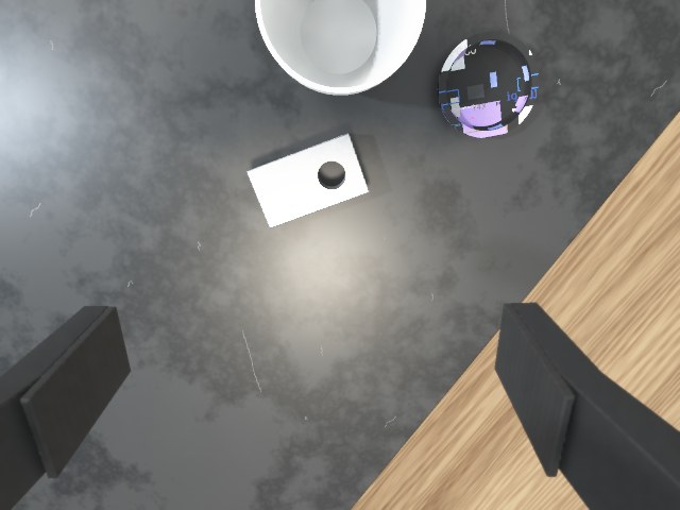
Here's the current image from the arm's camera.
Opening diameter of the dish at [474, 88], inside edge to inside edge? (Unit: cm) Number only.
4.7
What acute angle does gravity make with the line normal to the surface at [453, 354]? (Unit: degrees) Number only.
0
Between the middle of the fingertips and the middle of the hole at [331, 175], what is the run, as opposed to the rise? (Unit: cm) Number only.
3.1
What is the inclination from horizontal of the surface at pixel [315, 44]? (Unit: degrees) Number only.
0
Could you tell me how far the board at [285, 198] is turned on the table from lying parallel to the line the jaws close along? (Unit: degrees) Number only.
19
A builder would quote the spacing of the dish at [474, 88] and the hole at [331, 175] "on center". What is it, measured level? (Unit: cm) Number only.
9.9
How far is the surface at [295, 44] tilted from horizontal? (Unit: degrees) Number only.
65
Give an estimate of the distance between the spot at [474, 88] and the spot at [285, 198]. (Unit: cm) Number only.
12.4
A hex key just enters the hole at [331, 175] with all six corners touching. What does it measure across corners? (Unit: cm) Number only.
1.6
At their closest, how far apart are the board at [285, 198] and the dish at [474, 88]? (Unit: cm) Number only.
5.3
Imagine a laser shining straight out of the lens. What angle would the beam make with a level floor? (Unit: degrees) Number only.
75
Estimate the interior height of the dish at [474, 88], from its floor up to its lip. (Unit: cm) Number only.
0.8
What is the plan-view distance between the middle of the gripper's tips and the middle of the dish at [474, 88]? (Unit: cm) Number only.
12.1
